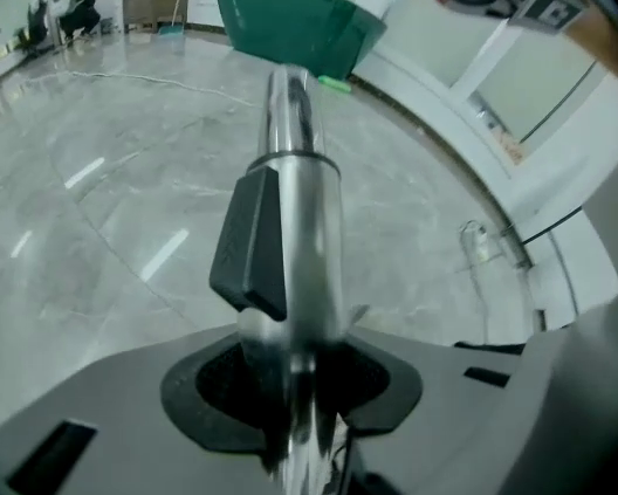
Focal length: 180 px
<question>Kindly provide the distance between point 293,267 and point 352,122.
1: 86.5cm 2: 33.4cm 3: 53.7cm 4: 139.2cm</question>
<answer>1</answer>
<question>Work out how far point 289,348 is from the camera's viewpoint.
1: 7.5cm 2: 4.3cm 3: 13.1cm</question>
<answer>1</answer>
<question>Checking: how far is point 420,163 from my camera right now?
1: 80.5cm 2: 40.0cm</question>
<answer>1</answer>
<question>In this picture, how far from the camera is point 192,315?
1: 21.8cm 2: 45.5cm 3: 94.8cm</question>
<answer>1</answer>
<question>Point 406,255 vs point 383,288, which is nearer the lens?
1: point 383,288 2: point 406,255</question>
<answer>1</answer>
